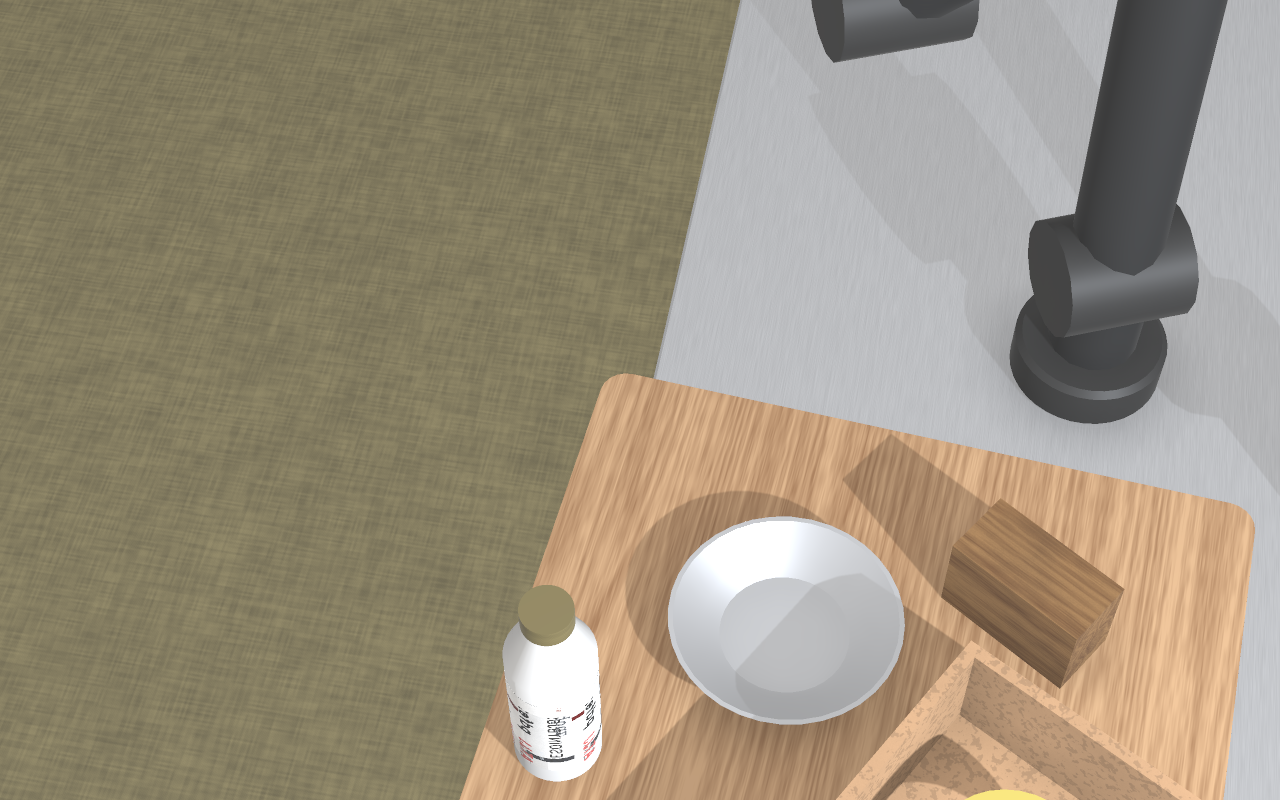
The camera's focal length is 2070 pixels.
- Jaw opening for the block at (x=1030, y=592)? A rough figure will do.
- 0.1 m.
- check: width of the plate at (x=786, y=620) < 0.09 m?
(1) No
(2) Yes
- (1)
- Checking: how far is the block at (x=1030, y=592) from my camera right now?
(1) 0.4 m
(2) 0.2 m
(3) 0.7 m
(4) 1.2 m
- (4)
